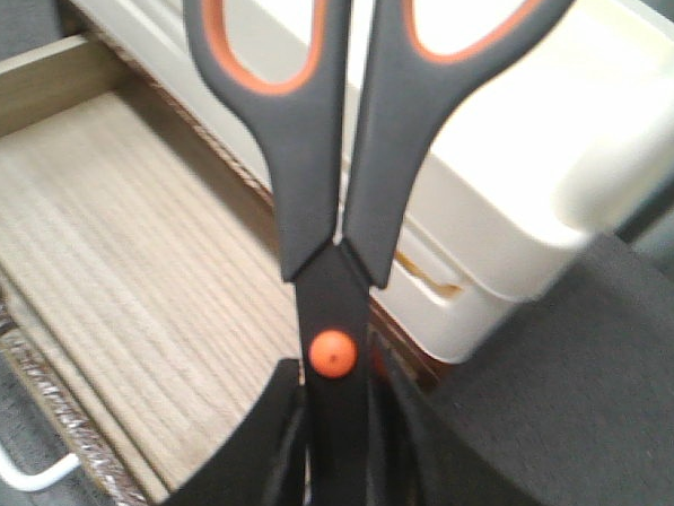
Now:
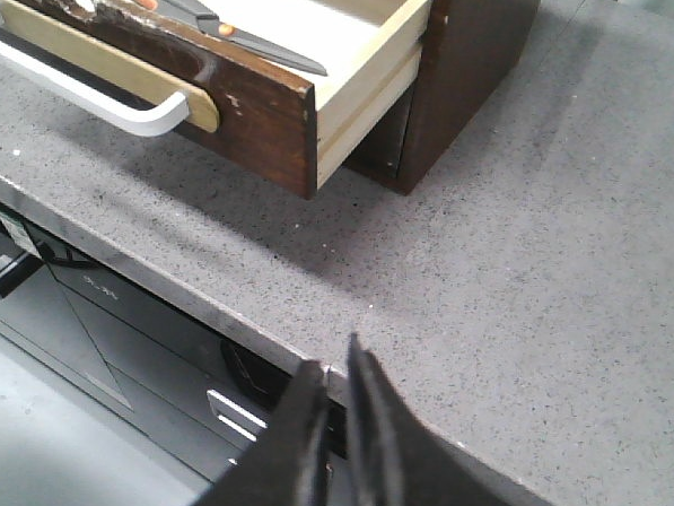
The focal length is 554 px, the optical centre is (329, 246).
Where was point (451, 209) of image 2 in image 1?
hidden
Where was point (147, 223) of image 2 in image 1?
[40, 440]
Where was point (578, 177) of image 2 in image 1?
hidden
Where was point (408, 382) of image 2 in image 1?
out of view
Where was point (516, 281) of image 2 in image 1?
out of view
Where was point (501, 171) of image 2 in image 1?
hidden
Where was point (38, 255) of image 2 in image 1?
out of view
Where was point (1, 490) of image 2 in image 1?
out of view
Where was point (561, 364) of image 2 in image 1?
out of view
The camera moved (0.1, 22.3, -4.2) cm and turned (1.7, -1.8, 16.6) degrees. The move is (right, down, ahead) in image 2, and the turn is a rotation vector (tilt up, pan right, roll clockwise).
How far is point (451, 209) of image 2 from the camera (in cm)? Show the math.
Same point in image 1: hidden, so can't triangulate
Depth by eye ≈ 46.7 cm
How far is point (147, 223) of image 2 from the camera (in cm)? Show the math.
Same point in image 1: (40, 440)
Lens distortion: small
With the camera's turn undone = (40, 440) rotated by (-1.7, 1.8, -16.6) degrees = (127, 528)
Shift in y = 528 - 223 = 305 px
Pixels from centre = 528 - 246 = 282 px
Depth = (focal length * move down - pixels from centre * move ahead) / shift = (554 * 22.3 - 282 * (-4.2)) / 305 = (12354.2 - (-1184.4)) / 305 = 13538.6 / 305 = 44.4 cm
